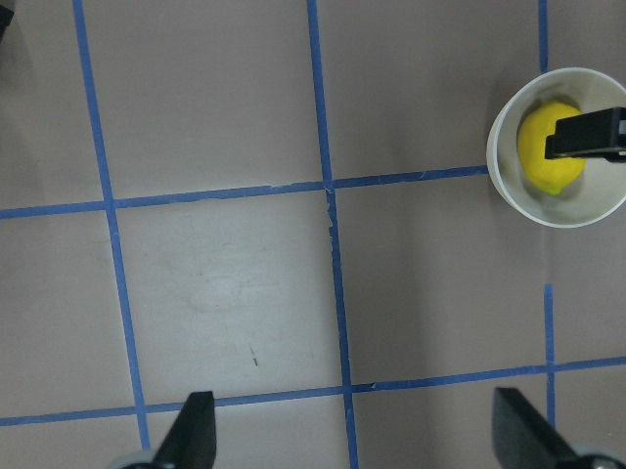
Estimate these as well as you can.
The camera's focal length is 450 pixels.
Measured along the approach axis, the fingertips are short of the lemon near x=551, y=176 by 31 cm.
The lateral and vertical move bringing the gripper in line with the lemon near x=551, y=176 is 22 cm right and 8 cm up.
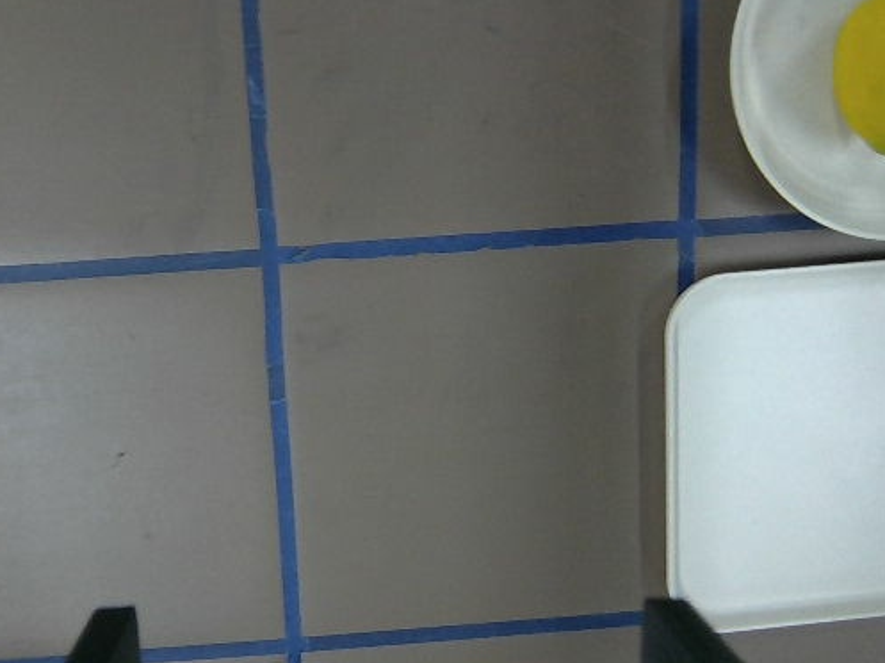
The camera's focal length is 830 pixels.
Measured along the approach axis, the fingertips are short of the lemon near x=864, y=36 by 28 cm.
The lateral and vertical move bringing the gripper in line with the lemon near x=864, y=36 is 26 cm right and 17 cm up.
